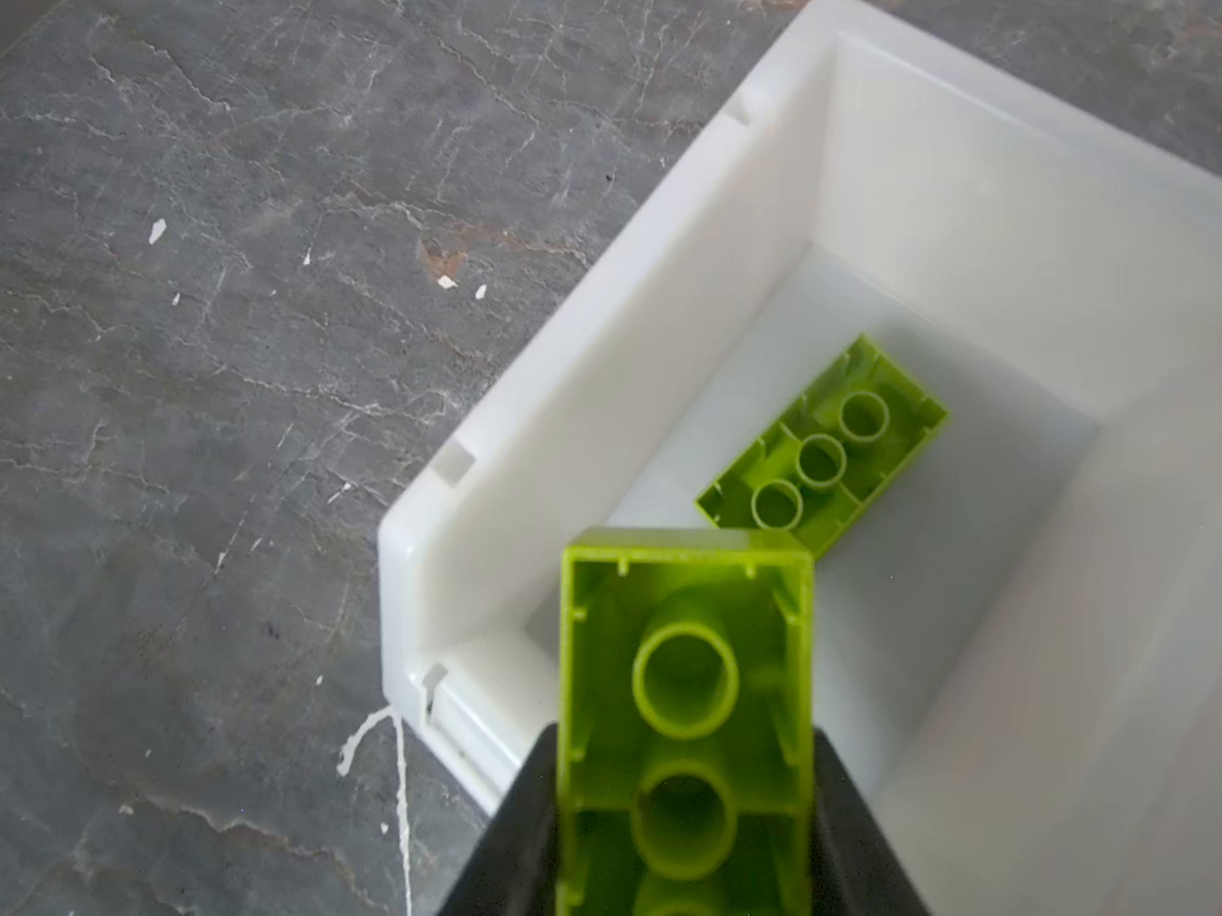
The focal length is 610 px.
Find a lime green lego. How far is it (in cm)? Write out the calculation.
Pixel: (686, 607)
Opposite edges: (558, 739), (812, 742)
Apparent size = sqrt((812 - 558)**2 + (742 - 739)**2) = 254 px
True size ~ 3.2 cm
Distance = focal length * true size / apparent size = 610 * 3.2 / 254 = 7.7 cm
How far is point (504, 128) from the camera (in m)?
0.24
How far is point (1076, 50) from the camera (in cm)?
21.3
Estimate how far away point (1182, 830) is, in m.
0.08
